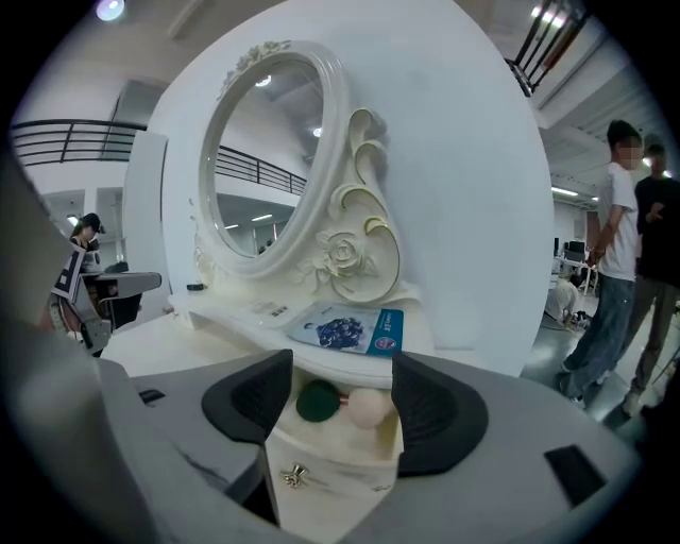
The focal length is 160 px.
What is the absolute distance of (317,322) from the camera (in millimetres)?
222

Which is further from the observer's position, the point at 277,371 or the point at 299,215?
the point at 299,215

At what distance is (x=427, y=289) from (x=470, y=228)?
4.65 inches

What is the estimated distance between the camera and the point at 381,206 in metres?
0.213

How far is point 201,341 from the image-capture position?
312 mm

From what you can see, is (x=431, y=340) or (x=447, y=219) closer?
(x=431, y=340)

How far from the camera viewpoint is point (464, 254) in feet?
0.699

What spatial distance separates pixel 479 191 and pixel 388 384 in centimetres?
29.4

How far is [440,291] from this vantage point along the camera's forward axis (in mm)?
233

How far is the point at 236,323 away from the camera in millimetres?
234

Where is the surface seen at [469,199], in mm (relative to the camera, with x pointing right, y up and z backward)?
(201, 112, -196)

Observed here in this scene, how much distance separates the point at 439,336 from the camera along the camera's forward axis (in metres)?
0.246

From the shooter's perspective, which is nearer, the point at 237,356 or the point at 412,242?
the point at 412,242

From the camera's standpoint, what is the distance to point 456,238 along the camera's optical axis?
8.39 inches

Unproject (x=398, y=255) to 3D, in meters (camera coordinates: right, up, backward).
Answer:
(0.083, 0.022, -0.214)

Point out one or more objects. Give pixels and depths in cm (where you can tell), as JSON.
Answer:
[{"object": "green ball", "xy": [317, 403], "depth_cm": 16.5}, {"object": "pink ball", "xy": [369, 407]}, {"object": "pulled-out drawer", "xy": [335, 477]}]

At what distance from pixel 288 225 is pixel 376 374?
255 mm

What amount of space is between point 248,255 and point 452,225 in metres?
0.438
